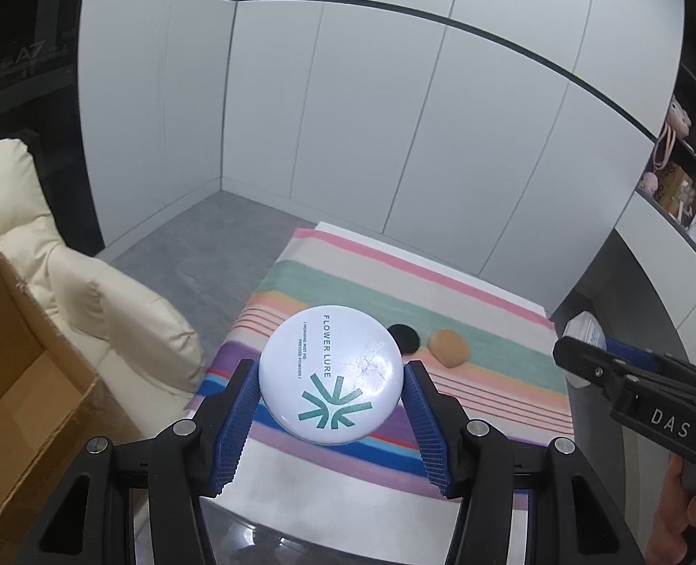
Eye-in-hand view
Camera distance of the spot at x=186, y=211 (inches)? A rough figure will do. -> 53 in.
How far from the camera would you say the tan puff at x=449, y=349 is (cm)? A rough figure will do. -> 45 cm.
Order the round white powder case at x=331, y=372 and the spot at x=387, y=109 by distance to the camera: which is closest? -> The round white powder case at x=331, y=372.
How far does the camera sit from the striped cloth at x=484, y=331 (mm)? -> 520 mm.
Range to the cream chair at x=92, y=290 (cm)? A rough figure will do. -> 31 cm.
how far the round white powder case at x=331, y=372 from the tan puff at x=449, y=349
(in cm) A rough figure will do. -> 38 cm.
